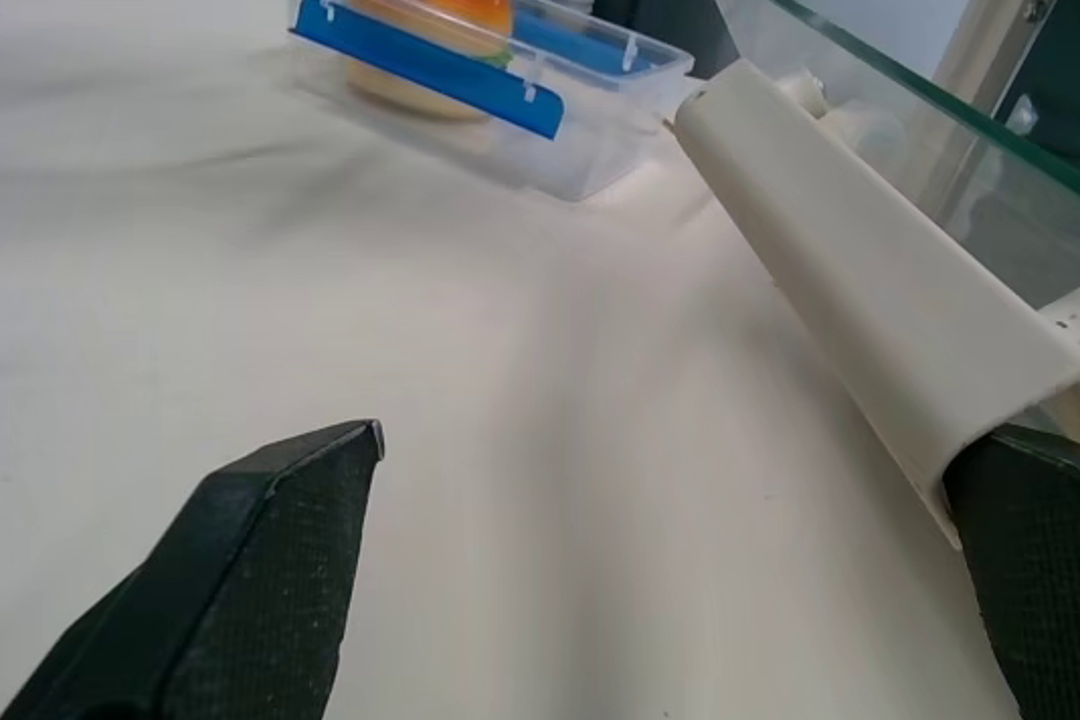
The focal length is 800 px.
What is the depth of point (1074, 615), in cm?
7.1
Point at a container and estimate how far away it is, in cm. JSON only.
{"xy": [575, 96], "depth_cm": 37.0}
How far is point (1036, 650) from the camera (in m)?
0.076
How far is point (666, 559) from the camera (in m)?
0.212
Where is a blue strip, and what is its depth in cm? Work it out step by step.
Pixel: (458, 75)
Edges: (299, 11), (560, 119)
Apparent size = sqrt((560 - 299)^2 + (119 - 11)^2) = 282 px
True size ≈ 13.6 cm
Distance from the camera = focal length * true size / apparent size = 800 * 13.6 / 282 = 38.6 cm
